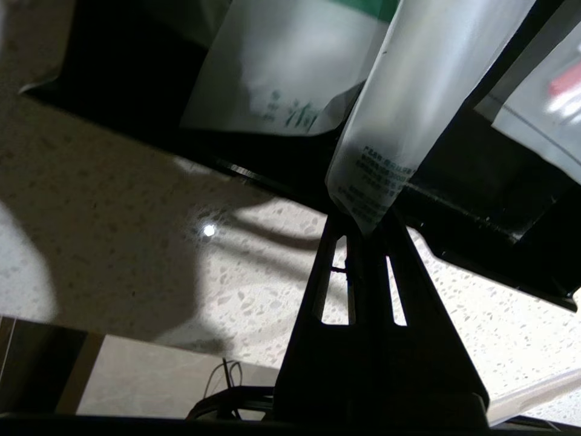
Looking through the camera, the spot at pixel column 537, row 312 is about 0.23 meters away.
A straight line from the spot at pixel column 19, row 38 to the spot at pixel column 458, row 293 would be 0.22 meters long.
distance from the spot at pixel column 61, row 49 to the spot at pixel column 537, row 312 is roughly 0.28 meters
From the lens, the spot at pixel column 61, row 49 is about 0.14 meters away.
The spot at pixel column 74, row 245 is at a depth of 0.18 meters.
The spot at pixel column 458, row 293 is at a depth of 0.22 meters.
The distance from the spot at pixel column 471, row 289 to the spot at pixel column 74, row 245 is 0.20 meters.
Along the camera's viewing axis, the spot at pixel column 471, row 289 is 0.22 meters out.
